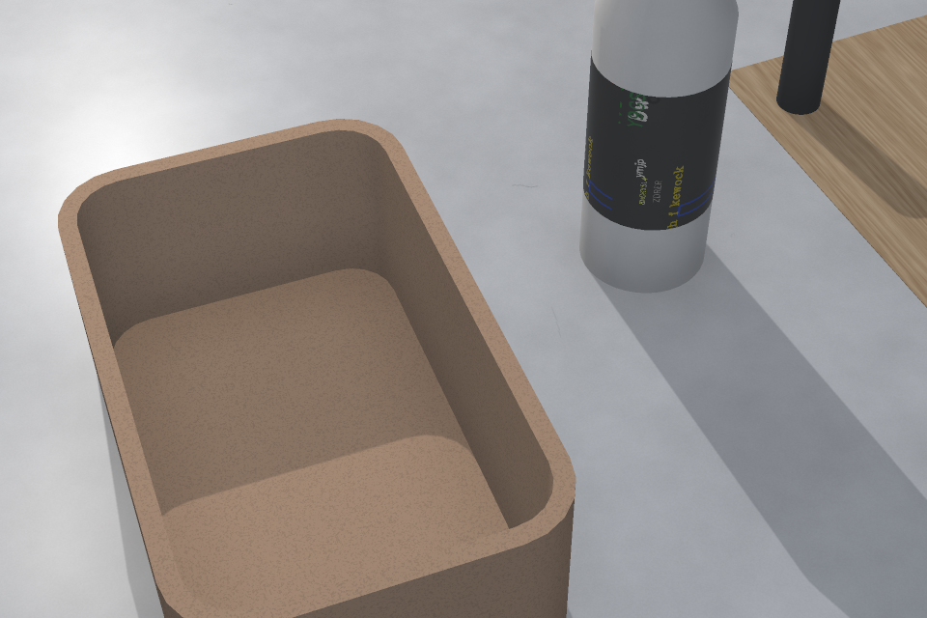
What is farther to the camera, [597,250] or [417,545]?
[597,250]

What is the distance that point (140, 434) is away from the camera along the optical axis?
26.05 inches

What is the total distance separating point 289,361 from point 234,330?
3.3 centimetres

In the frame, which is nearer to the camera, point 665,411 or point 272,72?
point 665,411

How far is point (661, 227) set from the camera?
69.3 centimetres

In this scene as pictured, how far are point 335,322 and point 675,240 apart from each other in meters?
0.159

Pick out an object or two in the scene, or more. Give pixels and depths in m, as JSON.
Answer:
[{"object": "bin", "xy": [314, 388], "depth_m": 0.679}]

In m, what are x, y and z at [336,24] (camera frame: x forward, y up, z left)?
(0.873, 0.161, 0.072)

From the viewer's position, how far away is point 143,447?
0.656 m

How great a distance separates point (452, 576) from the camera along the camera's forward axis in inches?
20.30

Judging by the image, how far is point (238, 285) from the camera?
71.4cm

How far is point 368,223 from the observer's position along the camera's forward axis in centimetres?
70.7

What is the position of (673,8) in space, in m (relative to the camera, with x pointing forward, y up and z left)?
(0.615, 0.120, -0.084)

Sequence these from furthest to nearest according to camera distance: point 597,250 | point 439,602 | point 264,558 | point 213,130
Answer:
1. point 213,130
2. point 597,250
3. point 264,558
4. point 439,602

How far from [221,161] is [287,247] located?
0.063m

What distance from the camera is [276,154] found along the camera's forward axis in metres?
0.670

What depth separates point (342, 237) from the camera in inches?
28.19

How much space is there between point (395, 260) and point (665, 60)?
156 mm
